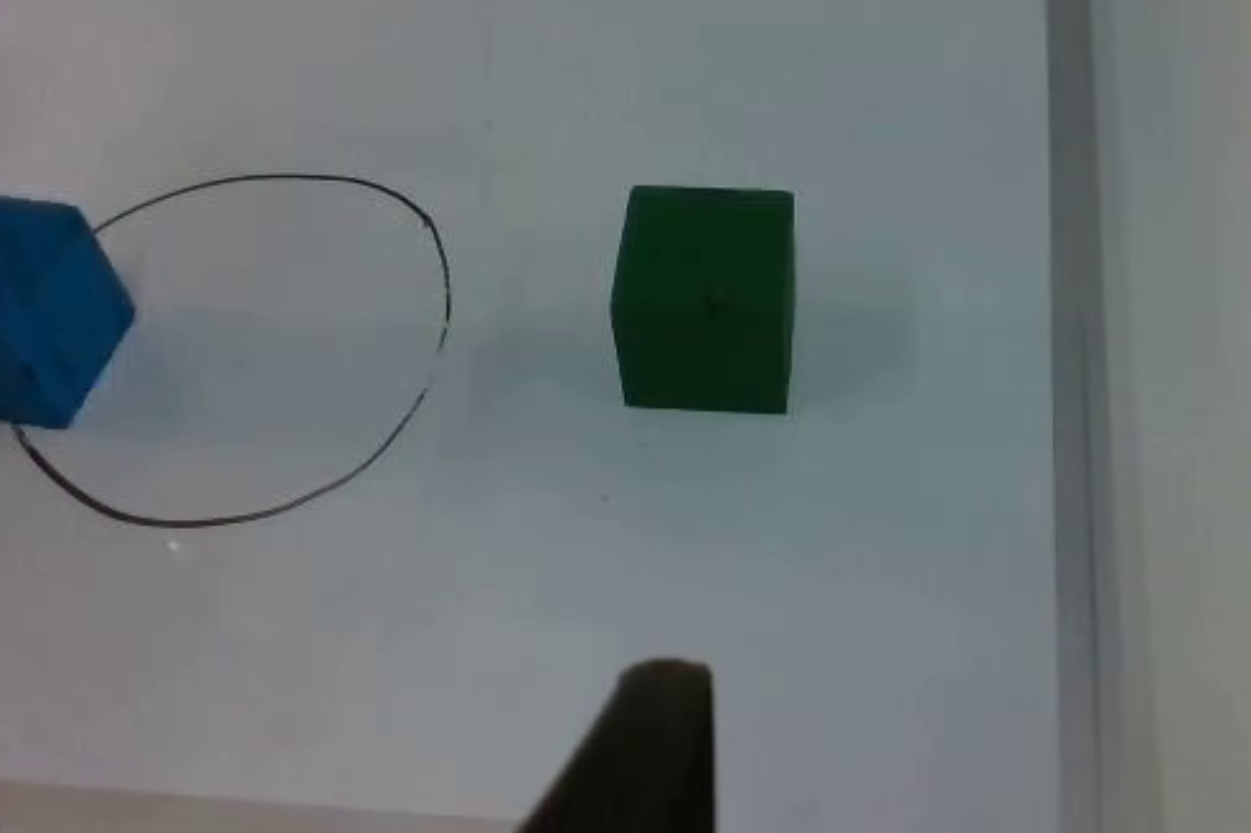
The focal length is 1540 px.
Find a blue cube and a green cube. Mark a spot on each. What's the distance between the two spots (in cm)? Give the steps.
Blue cube: pixel (52, 308), depth ~ 44.6 cm
Green cube: pixel (706, 255), depth ~ 43.4 cm
Difference across the image ~ 18.8 cm
Depth difference = 44.6 - 43.4 = 1.2 cm
Distance = sqrt(difference across the image**2 + depth difference**2) = sqrt(18.8**2 + 1.2**2) = 18.8 cm
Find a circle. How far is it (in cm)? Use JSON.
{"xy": [270, 369], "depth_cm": 48.4}
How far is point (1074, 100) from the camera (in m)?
0.547
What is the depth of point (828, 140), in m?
0.539
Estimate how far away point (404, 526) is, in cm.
44.5
